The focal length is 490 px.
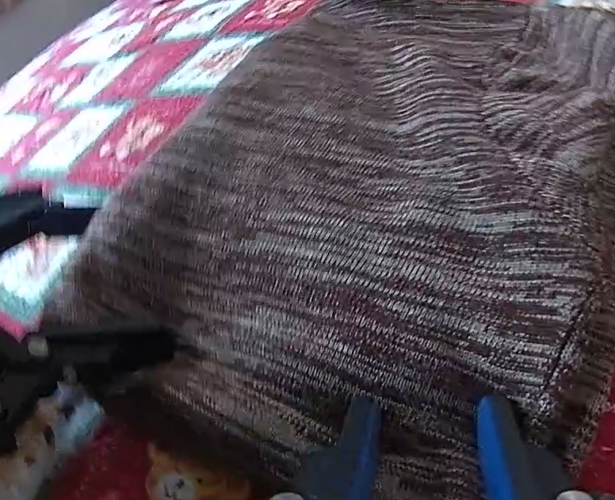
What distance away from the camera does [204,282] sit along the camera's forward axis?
0.526 feet

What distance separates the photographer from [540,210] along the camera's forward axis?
12.2 cm

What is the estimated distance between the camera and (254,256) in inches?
6.19

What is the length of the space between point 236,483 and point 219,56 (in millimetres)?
343

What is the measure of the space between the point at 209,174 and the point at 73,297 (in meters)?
0.072

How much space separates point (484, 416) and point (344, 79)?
165mm

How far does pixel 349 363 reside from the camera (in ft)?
0.398

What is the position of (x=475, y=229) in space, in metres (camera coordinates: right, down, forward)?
(0.046, -0.006, 0.129)

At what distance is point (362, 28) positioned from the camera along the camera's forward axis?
9.76 inches

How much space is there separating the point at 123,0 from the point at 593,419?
3.352ft

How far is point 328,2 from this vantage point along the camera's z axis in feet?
0.922

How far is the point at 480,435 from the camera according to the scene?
0.091 meters

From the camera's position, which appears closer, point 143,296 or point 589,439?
point 589,439

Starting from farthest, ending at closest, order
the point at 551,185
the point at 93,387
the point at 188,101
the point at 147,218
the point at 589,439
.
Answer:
the point at 188,101 > the point at 147,218 > the point at 93,387 > the point at 551,185 > the point at 589,439

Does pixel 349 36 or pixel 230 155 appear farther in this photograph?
pixel 349 36

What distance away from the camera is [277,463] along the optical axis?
118mm

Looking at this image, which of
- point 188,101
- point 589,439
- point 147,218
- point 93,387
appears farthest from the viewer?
point 188,101

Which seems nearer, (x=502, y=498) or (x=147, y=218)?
(x=502, y=498)

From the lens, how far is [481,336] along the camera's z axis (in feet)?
0.362

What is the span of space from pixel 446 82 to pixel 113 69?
418 millimetres

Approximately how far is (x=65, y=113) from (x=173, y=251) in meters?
0.368

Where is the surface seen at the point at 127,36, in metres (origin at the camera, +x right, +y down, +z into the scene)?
(-0.251, -0.277, 0.569)

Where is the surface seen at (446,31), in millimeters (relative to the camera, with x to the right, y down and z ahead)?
(66, -115, 228)
